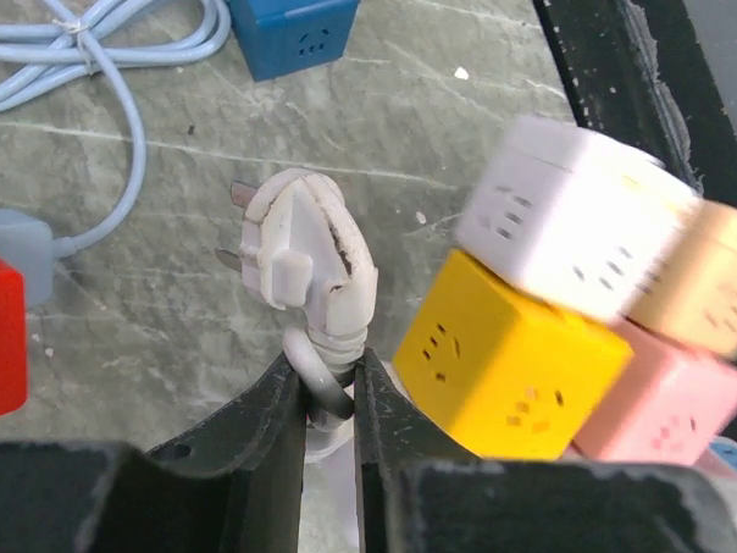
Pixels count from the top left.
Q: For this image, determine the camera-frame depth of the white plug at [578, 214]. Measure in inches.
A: About 6.9 inches from the camera.
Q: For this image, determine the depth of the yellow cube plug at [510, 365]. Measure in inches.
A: About 7.1 inches from the camera.
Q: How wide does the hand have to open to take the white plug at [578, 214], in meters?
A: 0.071 meters wide.
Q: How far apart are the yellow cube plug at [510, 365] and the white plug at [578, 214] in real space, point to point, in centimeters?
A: It's about 5.6 centimeters.
